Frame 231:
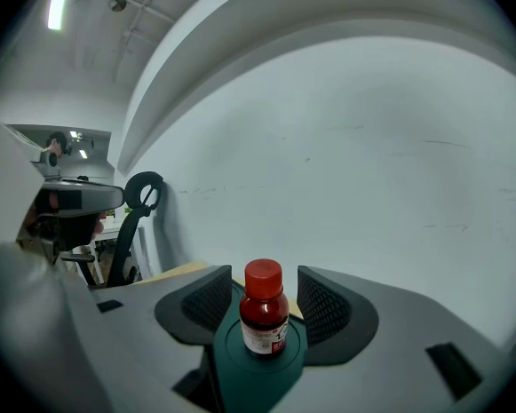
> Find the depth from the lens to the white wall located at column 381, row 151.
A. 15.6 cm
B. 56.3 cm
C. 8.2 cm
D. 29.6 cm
A. 15.6 cm
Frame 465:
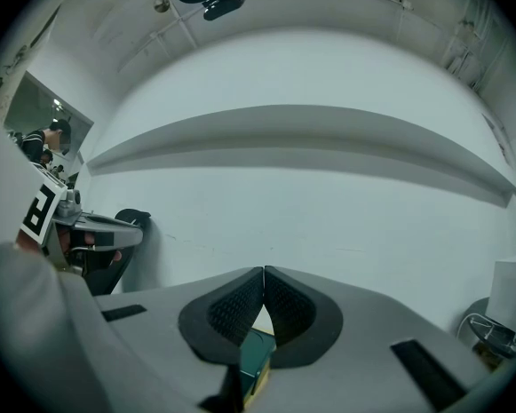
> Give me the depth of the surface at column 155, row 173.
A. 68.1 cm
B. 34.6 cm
A. 68.1 cm
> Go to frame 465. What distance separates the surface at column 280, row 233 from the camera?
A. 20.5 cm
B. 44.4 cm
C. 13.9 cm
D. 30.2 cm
B. 44.4 cm
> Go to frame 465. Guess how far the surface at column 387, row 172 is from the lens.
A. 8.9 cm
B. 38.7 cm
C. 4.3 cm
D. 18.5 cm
B. 38.7 cm
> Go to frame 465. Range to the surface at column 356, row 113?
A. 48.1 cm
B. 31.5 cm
B. 31.5 cm
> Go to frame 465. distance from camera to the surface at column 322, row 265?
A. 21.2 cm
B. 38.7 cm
B. 38.7 cm
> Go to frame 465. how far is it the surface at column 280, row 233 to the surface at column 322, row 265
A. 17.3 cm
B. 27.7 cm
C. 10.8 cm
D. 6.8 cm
A. 17.3 cm
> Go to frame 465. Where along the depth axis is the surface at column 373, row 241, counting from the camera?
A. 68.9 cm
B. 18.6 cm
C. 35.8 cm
C. 35.8 cm
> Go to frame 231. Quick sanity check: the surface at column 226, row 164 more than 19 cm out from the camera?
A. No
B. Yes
B. Yes
